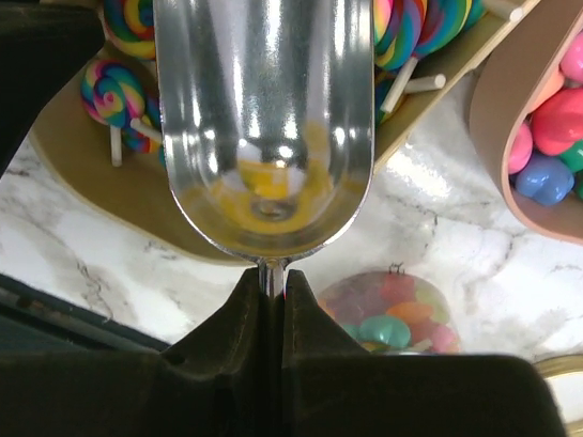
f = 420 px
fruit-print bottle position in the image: fruit-print bottle not visible
pixel of the metal scoop: (265, 94)
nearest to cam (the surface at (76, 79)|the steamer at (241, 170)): not in view
